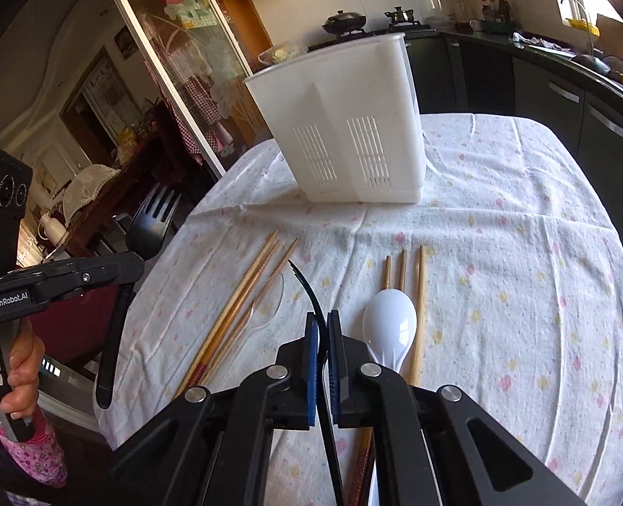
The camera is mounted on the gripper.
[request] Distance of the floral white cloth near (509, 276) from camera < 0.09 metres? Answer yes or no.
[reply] No
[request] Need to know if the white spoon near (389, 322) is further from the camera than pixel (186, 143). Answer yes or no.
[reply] No
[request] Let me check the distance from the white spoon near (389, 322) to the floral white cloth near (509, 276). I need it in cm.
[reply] Roughly 10.5 centimetres
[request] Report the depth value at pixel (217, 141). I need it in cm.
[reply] Roughly 119.9 centimetres
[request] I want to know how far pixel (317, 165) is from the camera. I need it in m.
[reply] Roughly 0.249 metres
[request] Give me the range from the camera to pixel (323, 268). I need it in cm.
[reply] Roughly 22.8 centimetres
